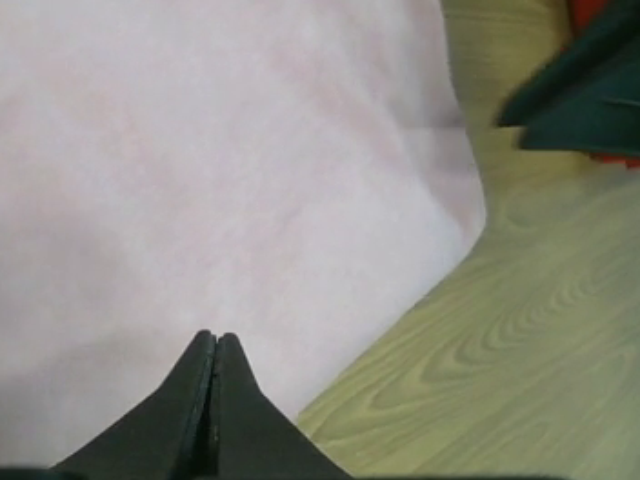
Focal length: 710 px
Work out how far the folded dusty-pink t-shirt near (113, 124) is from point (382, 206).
Around 13.0 centimeters.
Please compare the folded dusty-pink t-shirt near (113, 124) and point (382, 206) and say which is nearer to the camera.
The folded dusty-pink t-shirt near (113, 124).
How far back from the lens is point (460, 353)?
Around 41.3 centimeters.
